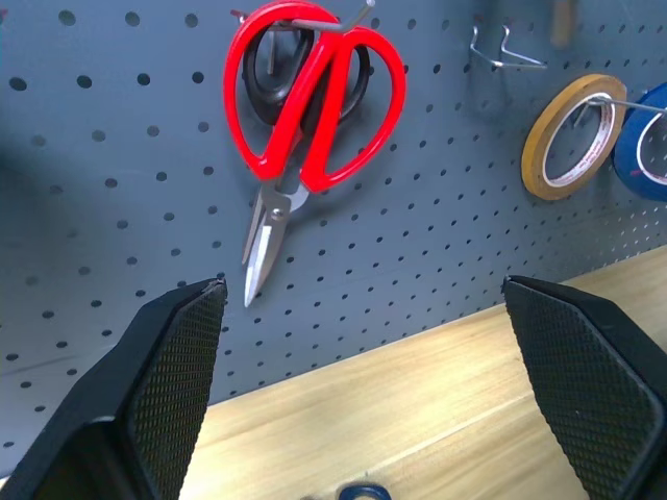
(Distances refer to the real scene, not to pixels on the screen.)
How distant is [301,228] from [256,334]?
9.7cm

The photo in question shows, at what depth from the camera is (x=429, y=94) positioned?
26.2 cm

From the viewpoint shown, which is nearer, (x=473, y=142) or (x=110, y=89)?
(x=110, y=89)

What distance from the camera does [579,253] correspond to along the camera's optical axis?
46.4 centimetres

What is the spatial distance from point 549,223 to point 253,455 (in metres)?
0.342

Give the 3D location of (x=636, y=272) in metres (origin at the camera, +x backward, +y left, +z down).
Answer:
(-0.507, -0.377, 0.025)

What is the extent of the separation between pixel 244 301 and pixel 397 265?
0.428ft

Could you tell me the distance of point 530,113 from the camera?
313 mm

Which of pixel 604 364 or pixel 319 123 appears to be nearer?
pixel 604 364

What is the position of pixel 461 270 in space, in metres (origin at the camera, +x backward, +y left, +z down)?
(-0.386, -0.119, 0.017)

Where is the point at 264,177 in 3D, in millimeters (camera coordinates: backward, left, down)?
(-204, 34, -37)

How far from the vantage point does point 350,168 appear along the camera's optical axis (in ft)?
0.720

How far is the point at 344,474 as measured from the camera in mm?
295

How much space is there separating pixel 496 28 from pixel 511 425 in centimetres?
29.7

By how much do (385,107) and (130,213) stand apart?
159 millimetres

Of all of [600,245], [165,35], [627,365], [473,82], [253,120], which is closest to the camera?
[627,365]

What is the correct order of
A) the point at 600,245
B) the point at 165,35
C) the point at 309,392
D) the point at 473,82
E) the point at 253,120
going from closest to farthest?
1. the point at 165,35
2. the point at 253,120
3. the point at 473,82
4. the point at 309,392
5. the point at 600,245

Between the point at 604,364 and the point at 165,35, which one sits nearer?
the point at 604,364

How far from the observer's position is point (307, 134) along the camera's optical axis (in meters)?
0.207

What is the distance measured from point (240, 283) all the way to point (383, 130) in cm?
14.0

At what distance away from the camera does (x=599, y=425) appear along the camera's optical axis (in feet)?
0.226

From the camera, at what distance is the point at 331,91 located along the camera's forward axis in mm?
190

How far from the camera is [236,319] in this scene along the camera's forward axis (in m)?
0.299
